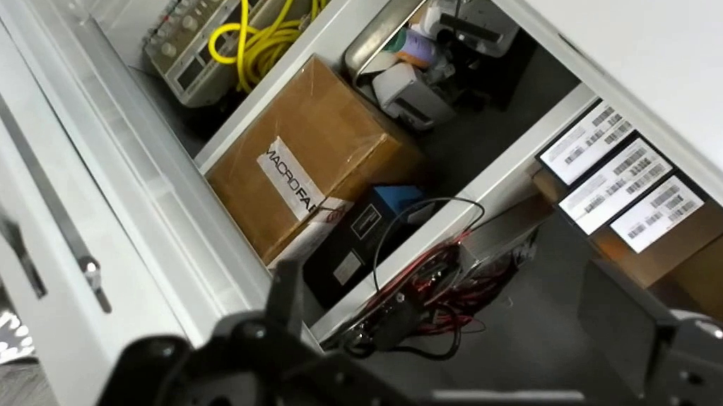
Work out whether pixel (639, 356) or pixel (707, 35) is the more distant one. Pixel (707, 35).
Report the depth value at pixel (129, 361). Don't use digits. Ten centimetres.
is the camera less than 20 centimetres away from pixel (329, 371)
Write 1 for yes and 0 for no. 1
What depth would a depth sensor at the camera report for pixel (341, 373)? Don't use digits. Nine centimetres.
So how far away from us is pixel (319, 364) in this picture? Don't use digits. Nine centimetres.
